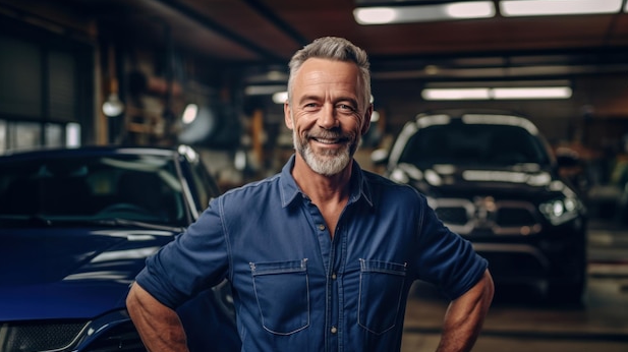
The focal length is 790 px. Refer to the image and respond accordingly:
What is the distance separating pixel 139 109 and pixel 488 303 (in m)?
11.2

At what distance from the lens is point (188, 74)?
15866mm

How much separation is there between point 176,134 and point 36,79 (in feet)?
14.5

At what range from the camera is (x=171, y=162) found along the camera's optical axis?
4400 millimetres

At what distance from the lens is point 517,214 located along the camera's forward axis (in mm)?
7055

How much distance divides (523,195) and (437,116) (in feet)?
5.79

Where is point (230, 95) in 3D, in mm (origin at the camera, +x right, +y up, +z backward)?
(-1999, 1938, -18833)

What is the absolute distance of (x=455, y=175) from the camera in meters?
7.42

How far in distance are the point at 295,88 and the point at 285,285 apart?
1.87 feet

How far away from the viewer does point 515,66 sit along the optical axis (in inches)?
651

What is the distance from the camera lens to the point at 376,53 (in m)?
16.1

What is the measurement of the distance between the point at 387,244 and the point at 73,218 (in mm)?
2364

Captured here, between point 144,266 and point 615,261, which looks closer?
point 144,266

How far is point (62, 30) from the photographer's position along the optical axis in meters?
10.5

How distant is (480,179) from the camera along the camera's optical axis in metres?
7.31

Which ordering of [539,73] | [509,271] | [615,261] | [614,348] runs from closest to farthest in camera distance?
[614,348] < [509,271] < [615,261] < [539,73]

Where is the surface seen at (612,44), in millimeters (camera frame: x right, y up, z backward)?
(5655, 2499, -14897)

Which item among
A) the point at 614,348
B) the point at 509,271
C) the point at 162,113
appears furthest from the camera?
the point at 162,113

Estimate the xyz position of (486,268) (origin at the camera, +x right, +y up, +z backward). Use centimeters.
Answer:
(53, -28, -241)

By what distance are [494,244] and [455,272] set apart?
15.8 ft

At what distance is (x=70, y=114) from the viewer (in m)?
11.2

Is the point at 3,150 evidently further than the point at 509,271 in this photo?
Yes

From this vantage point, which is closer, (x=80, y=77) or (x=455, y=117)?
(x=455, y=117)
